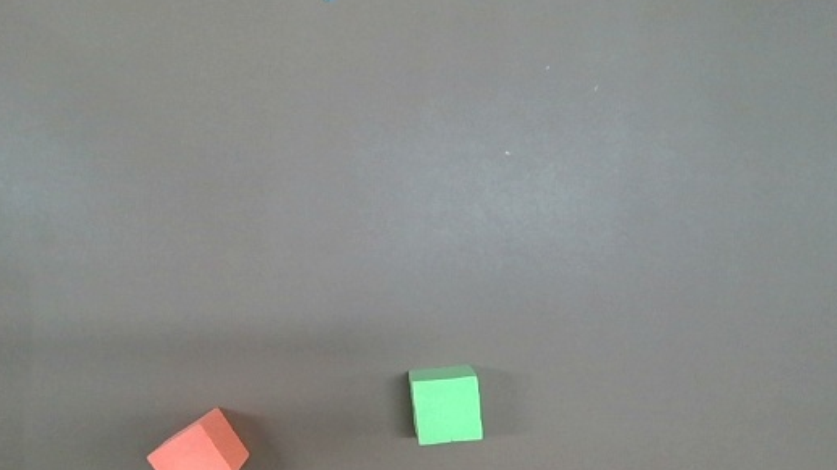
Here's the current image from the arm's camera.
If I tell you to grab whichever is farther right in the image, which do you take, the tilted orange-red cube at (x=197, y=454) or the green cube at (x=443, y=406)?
the green cube
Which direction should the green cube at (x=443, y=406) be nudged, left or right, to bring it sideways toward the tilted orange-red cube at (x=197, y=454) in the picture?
left
